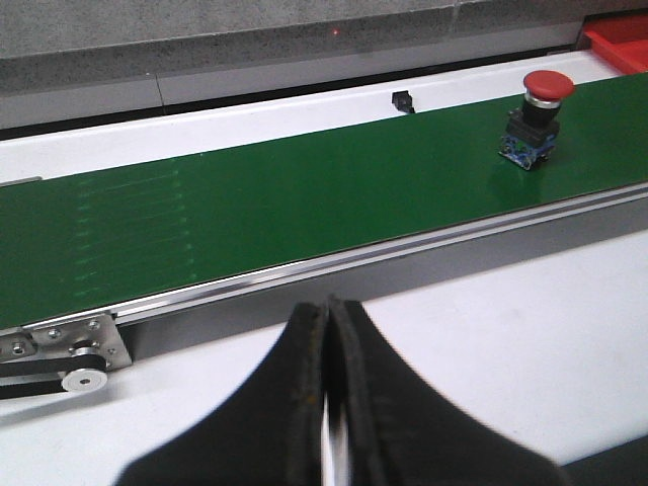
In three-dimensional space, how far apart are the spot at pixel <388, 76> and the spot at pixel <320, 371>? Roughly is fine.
Looks like 0.62 m.
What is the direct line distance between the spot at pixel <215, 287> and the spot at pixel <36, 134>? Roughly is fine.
My estimate is 0.38 m.
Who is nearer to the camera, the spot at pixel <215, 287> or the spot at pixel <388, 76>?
I'd say the spot at pixel <215, 287>.
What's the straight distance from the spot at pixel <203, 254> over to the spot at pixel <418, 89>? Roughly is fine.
Approximately 0.41 m.
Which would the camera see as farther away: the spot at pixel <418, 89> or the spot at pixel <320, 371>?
The spot at pixel <418, 89> is the more distant one.
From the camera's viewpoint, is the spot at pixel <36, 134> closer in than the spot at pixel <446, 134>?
Nope
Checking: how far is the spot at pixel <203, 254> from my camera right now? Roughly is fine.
0.36 m or so.
